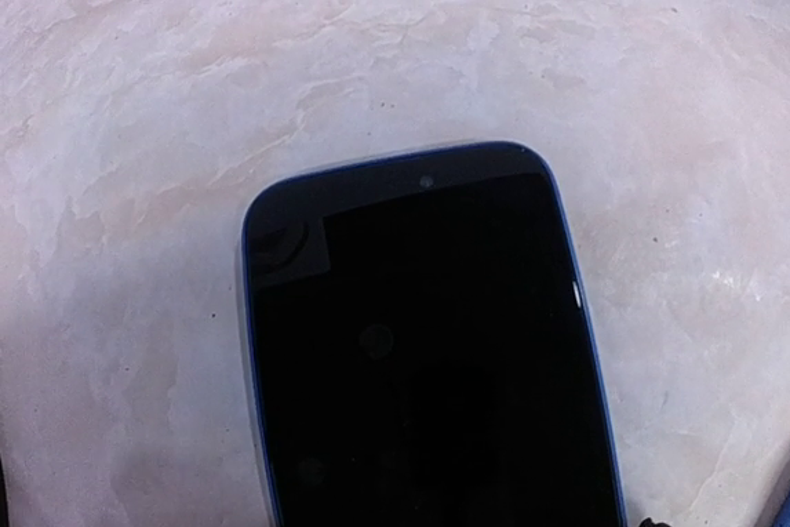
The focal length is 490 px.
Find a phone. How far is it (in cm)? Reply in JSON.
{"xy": [443, 476], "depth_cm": 9.6}
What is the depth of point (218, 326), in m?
0.108
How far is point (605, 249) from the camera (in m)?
0.111
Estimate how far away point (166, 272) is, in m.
0.111
